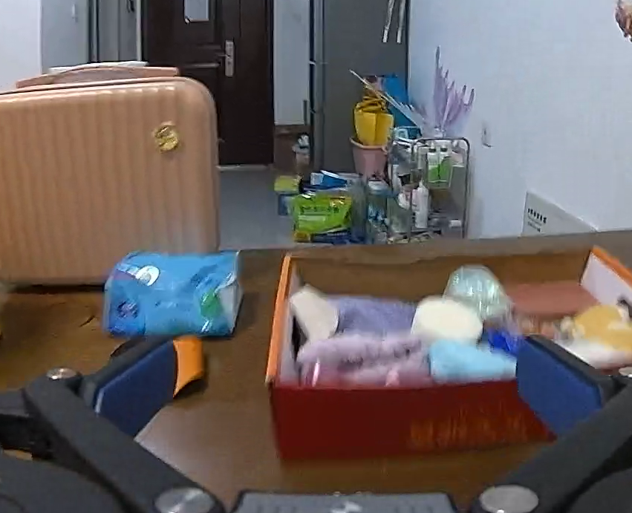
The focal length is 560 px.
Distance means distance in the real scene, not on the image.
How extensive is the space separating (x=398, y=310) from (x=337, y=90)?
276.9 centimetres

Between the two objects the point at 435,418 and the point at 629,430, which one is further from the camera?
the point at 435,418

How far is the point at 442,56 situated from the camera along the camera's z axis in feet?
8.025

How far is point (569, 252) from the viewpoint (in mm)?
543

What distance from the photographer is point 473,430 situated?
1.147ft

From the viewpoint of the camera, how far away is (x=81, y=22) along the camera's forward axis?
117.98 inches

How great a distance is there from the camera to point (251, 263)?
2.345 feet

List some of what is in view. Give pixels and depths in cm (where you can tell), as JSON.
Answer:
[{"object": "light blue cloth", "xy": [471, 364]}, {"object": "blue tissue pack", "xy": [174, 293], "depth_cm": 52.1}, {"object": "cream round sponge", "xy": [448, 321], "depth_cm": 45.7}, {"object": "pale green ball", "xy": [476, 289], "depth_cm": 49.4}, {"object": "red cardboard box", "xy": [411, 423], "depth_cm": 34.5}]

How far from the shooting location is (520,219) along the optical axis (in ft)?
5.797

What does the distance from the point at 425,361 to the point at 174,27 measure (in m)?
4.727

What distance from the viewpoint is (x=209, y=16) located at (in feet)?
14.578

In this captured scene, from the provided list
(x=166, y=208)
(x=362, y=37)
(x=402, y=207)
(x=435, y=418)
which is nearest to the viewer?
(x=435, y=418)

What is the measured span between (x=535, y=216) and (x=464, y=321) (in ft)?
4.300

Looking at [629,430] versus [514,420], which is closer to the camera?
[629,430]

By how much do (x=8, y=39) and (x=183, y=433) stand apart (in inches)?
106.36

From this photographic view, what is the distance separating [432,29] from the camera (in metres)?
2.554

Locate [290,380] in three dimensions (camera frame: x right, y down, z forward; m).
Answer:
(-0.017, 0.077, 0.341)

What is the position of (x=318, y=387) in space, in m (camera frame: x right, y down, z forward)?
(0.001, 0.080, 0.334)
